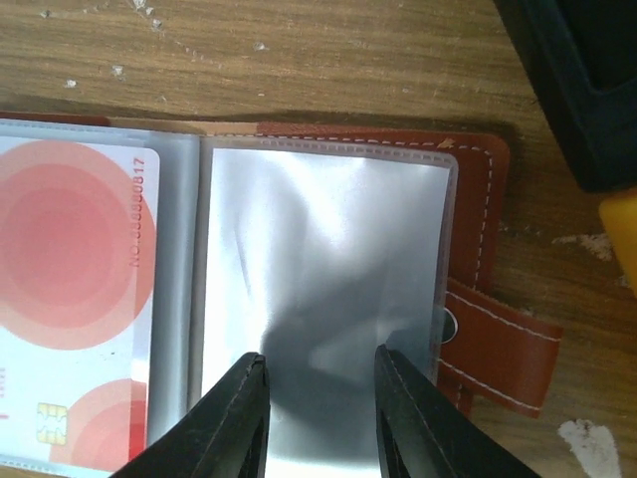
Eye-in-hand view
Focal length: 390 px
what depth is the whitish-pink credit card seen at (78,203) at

approximately 10 centimeters

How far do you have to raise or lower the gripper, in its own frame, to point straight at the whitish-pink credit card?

up by 4 centimeters

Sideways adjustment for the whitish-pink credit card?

left by 6 centimeters

